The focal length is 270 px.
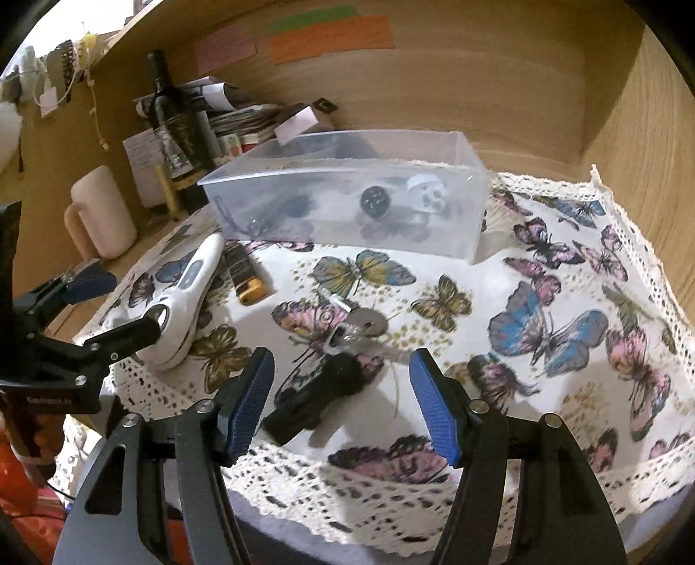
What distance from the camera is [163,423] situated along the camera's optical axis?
2.58 inches

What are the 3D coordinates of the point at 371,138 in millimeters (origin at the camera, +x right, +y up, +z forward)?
(38, 187, 296)

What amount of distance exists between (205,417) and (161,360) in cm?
11.2

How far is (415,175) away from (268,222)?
139mm

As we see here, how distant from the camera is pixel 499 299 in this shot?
167 millimetres

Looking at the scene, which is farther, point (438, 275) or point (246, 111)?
point (246, 111)

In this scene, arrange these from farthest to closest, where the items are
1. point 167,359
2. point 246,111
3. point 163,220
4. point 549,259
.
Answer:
point 163,220 > point 246,111 > point 549,259 > point 167,359

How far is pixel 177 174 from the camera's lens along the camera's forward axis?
320 millimetres

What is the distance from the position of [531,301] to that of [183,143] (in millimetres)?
444

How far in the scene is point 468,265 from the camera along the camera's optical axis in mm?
195

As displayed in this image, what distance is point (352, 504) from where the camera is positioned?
0.292 feet

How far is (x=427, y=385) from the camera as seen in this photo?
0.09 meters

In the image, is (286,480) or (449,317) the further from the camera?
(449,317)

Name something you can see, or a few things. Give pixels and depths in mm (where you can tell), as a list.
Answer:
- clear plastic box (340, 206)
- black key fob (322, 396): 121 mm

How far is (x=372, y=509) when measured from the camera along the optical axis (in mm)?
85

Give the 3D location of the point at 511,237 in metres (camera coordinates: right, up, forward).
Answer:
(0.161, 0.049, 0.214)

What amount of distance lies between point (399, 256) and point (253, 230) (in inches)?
5.62

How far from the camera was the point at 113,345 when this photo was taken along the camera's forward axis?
0.355 feet
